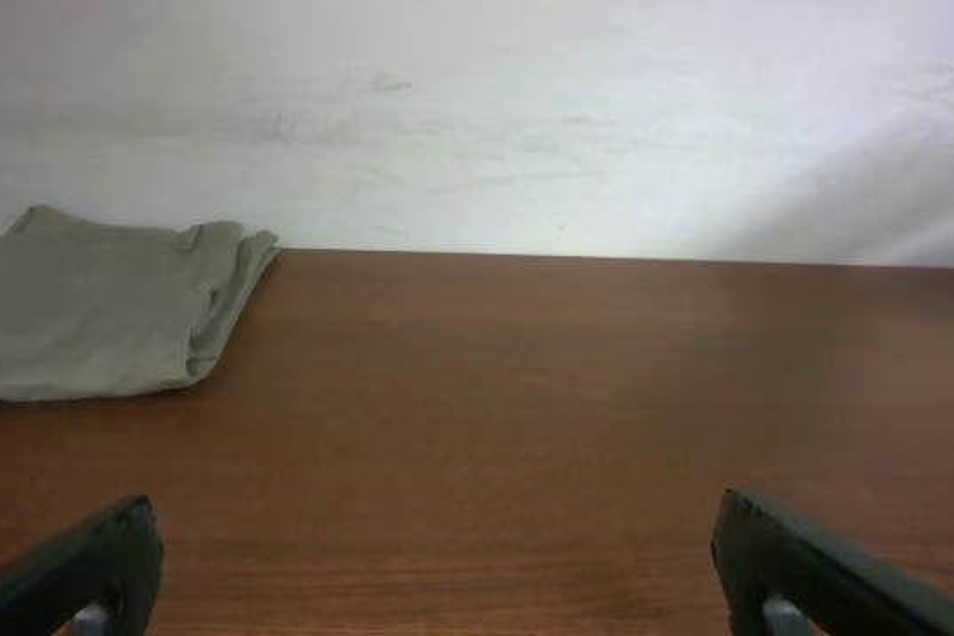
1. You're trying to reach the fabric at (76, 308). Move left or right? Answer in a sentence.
From the hand's current position, the fabric at (76, 308) is to the left.
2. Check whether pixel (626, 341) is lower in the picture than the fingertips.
No.
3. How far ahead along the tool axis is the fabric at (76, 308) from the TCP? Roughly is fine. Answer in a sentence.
The remaining forward travel before the fingers are even with the fabric at (76, 308) is 0.33m.
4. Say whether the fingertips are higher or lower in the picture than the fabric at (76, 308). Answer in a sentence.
In the picture, the fingertips appear lower than the fabric at (76, 308).
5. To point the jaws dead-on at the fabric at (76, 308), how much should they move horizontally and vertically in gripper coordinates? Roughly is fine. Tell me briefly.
The gripper should go 0.28m to the left and 0.11m down.
